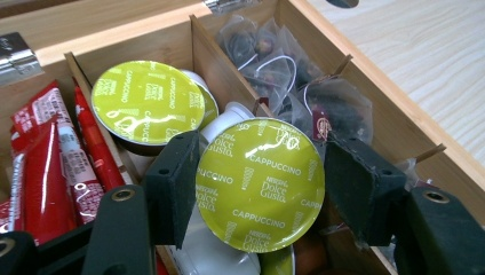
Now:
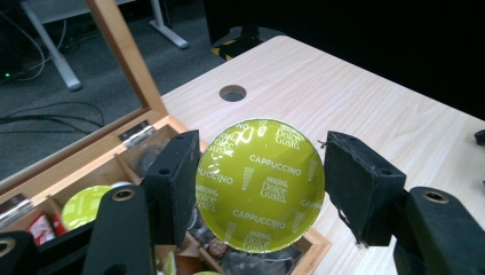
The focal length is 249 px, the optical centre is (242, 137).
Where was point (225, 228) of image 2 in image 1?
moved
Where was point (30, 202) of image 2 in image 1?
[34, 57]
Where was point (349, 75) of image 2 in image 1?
out of view
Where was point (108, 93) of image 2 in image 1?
out of view
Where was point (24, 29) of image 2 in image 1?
out of view
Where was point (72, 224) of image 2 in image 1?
[111, 115]
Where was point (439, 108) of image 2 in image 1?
out of view
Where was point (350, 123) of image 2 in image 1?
out of view
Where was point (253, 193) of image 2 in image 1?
moved
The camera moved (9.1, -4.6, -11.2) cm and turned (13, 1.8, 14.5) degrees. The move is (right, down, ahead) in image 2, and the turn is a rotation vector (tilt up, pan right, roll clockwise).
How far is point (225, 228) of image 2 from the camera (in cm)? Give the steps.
In image 1: it moved, so can't triangulate
Estimated depth ≈ 8.4 cm
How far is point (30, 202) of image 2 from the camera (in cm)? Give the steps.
In image 1: (34, 57)
Lens distortion: small
Without the rotation = (34, 57) rotated by (-13, -1.8, -14.5) degrees = (19, 169)
Shift in y = 169 - 202 = -33 px
Pixels from centre = 169 - 137 = 32 px
Depth = (focal length * move down - pixels from centre * move ahead) / shift = (249 * (-4.6) - 32 * (-11.2)) / (-33) = (-1145.4 - (-358.4)) / (-33) = -787 / (-33) = 23.8 cm
